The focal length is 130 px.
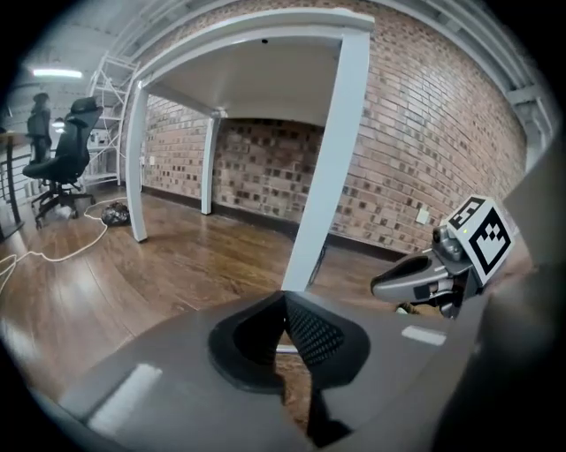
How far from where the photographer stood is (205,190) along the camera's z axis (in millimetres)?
841

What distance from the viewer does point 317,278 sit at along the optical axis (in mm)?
535

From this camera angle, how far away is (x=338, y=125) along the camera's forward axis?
0.545 ft

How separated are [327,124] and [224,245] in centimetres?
62.9

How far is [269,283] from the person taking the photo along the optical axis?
0.46 m

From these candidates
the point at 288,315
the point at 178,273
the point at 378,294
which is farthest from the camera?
the point at 178,273

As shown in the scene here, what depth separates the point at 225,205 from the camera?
92.5cm

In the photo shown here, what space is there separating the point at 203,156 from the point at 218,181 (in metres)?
0.24

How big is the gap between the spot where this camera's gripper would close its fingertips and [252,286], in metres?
0.38

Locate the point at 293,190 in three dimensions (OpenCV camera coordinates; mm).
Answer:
(68, -215, 795)

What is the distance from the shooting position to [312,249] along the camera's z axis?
0.781 feet

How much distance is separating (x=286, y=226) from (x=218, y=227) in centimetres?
43.0

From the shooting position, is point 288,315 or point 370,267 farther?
point 370,267

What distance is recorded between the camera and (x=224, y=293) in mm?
378

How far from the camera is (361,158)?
65.1cm

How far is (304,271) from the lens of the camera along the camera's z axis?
25.6 centimetres

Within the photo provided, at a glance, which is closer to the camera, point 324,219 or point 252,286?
point 324,219

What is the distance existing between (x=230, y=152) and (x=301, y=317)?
971mm

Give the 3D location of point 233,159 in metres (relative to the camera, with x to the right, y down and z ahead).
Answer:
(-0.320, -0.441, 0.805)

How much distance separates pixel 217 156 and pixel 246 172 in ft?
0.86

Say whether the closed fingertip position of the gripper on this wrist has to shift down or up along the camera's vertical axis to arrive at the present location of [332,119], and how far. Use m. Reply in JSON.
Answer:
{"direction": "up", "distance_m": 0.216}

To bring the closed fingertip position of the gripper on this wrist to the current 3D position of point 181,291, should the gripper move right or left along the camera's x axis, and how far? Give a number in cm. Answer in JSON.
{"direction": "left", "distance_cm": 32.3}

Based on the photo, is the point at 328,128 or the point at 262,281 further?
the point at 262,281

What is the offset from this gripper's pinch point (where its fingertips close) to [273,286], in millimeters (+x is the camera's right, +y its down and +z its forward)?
(-38, 168, 342)

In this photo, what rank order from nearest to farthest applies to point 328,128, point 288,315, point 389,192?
point 288,315
point 328,128
point 389,192

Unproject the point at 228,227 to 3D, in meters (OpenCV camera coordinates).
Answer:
(-0.341, 0.014, 0.814)

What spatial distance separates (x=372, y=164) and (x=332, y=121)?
0.69 meters
